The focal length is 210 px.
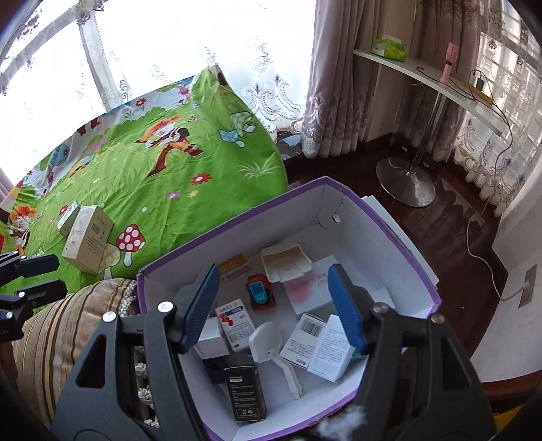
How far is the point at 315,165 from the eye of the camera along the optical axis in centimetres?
119.8

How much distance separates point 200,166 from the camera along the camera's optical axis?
33.9cm

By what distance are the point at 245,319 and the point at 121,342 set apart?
22.1 cm

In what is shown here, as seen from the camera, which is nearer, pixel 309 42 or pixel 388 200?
pixel 309 42

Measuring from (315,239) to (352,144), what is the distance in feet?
3.11

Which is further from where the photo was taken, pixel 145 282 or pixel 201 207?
pixel 201 207

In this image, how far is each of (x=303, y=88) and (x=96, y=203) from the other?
3.381 feet

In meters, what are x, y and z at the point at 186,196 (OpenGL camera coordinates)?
(-0.135, 0.022, -0.300)

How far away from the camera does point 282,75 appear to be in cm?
86.3

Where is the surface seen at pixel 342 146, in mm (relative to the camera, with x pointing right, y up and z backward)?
(386, 363, -1093)

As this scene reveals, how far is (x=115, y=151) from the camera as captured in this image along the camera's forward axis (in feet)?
1.39

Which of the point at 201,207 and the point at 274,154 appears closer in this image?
the point at 201,207

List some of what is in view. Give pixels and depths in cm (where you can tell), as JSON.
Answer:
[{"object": "purple-rimmed white box", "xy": [390, 231], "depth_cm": 23.3}, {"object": "tall beige carton", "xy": [89, 243]}, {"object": "black carton", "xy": [245, 390]}, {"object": "green cartoon bedsheet", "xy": [190, 170], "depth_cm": 33.7}, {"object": "chrome pedestal", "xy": [405, 181], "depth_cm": 108.5}, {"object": "wall socket", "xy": [527, 283]}]

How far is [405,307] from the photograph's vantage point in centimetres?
23.4

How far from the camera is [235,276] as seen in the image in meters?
0.32

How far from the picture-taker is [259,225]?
292 mm

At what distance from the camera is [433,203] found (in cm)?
103.1

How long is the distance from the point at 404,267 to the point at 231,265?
9.72 inches
